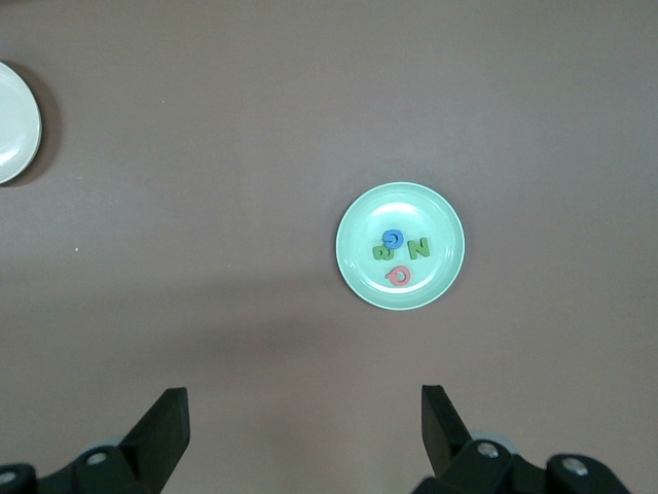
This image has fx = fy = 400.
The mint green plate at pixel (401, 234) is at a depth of 0.631 meters.
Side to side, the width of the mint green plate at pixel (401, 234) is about 0.197 meters.
